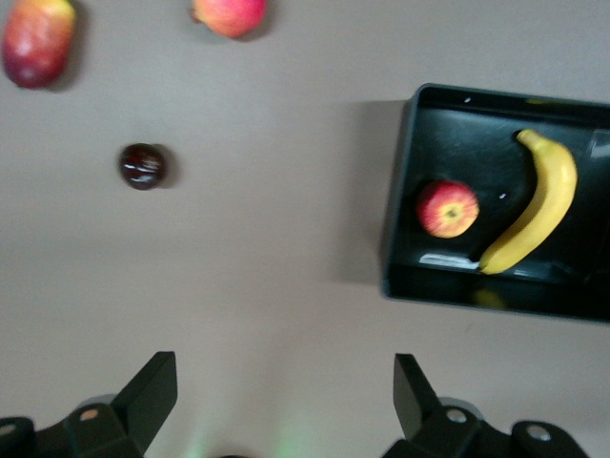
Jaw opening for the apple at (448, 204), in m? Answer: 0.073 meters
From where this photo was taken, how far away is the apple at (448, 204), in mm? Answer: 439 millimeters
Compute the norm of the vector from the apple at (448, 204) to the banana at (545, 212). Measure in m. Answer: 0.129 meters
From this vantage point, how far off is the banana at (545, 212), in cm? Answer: 45.5 centimeters
